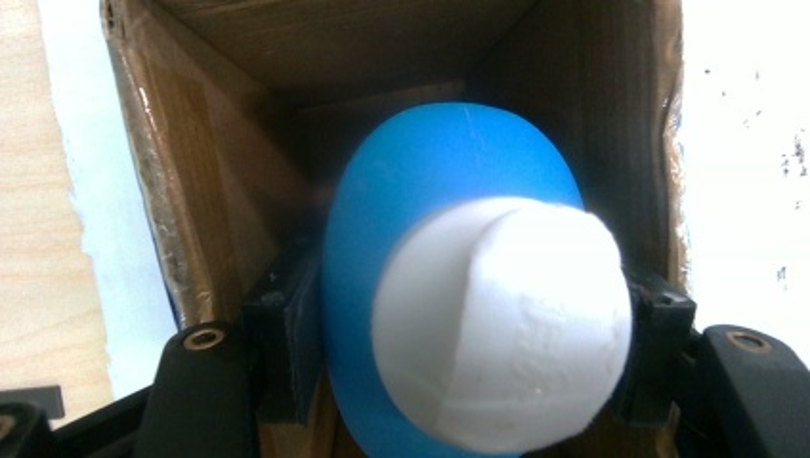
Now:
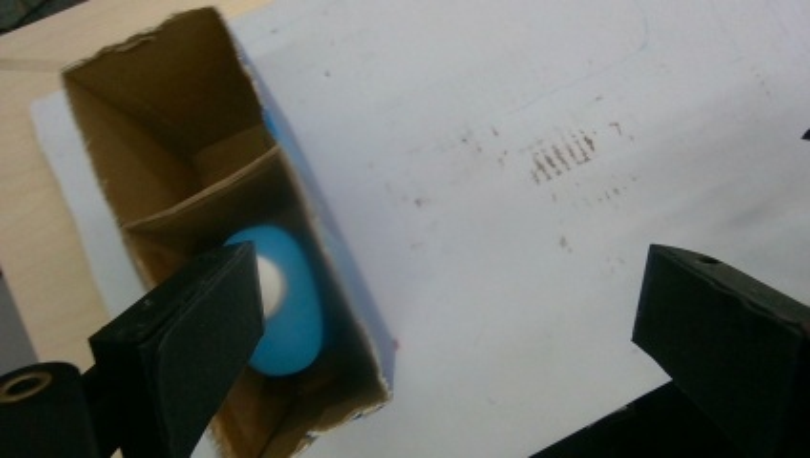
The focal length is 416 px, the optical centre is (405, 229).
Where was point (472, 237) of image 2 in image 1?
hidden
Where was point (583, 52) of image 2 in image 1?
out of view
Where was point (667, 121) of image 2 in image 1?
out of view
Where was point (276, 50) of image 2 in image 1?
out of view
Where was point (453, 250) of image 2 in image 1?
hidden
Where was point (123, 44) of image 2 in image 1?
out of view
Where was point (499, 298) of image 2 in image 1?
hidden
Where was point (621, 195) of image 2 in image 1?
out of view
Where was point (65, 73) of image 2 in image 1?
out of view
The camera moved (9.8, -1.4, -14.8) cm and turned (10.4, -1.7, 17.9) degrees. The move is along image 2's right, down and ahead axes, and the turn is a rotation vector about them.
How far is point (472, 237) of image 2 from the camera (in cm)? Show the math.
In image 1: hidden, so can't triangulate
Estimated depth ≈ 39.6 cm
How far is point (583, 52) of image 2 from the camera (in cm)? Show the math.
In image 1: out of view, so can't triangulate
Estimated depth ≈ 42.0 cm
